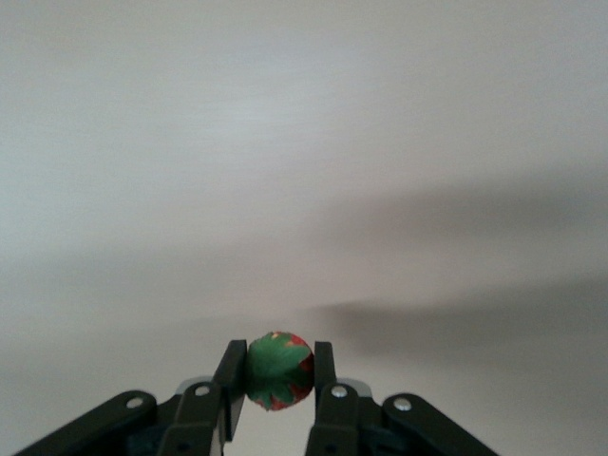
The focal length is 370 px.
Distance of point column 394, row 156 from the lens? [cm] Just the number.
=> 19.2
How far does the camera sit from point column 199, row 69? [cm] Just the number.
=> 20.4
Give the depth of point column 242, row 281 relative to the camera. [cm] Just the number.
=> 22.3
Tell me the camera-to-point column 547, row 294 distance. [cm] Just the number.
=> 18.9
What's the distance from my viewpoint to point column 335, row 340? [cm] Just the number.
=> 21.8
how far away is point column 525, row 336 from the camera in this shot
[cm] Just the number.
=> 19.6
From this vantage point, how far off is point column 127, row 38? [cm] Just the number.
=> 21.0
